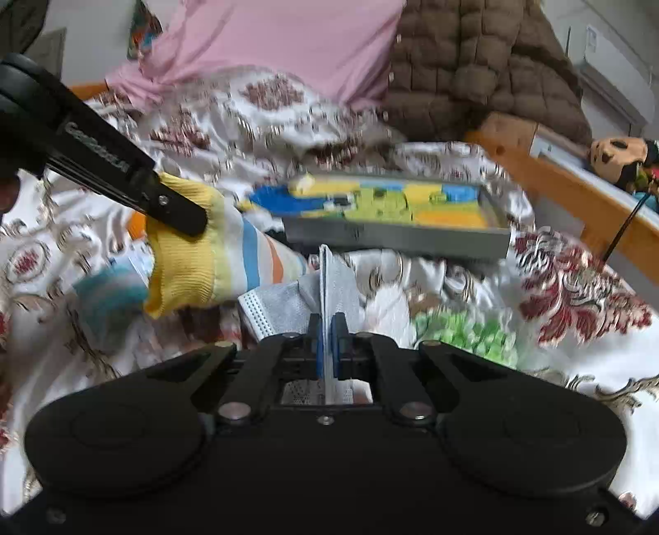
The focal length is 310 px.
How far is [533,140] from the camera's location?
0.518 meters

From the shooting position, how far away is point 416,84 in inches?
30.81

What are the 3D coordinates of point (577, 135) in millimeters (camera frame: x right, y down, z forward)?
(687, -337, 600)

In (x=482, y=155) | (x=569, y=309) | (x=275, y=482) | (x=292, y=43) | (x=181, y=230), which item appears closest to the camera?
(x=275, y=482)

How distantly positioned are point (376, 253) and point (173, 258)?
214 mm

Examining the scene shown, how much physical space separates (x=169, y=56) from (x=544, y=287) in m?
1.084

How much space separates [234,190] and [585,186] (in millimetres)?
591

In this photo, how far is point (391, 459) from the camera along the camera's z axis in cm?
4.4

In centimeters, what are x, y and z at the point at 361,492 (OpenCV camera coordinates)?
(0.5, 3.7, 3.7)

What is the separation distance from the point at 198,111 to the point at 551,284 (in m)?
0.734

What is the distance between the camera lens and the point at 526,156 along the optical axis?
0.505 m

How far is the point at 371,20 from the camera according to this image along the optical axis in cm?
88.4

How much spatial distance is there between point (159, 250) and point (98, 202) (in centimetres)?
28.8

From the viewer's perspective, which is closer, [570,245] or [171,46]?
[570,245]

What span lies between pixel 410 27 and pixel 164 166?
2.742 ft

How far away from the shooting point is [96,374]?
0.155 metres

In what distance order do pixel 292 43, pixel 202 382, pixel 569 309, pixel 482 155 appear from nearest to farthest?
pixel 202 382 < pixel 569 309 < pixel 482 155 < pixel 292 43

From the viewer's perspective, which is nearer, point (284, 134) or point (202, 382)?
point (202, 382)

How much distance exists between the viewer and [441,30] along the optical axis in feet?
2.172

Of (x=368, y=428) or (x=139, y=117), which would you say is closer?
(x=368, y=428)

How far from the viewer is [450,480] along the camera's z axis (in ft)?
0.122

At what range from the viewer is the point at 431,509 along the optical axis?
32 millimetres

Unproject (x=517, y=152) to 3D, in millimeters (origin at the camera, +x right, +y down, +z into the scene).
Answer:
(392, -217, 532)
